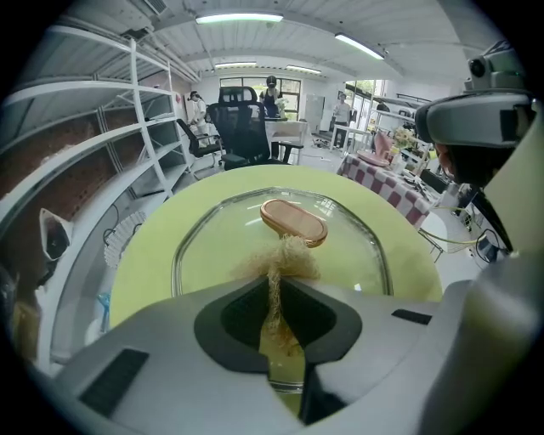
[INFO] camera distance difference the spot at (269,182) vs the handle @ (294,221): 19.9 centimeters.
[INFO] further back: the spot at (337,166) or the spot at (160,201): The spot at (337,166).
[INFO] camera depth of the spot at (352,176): 80.1 centimeters.
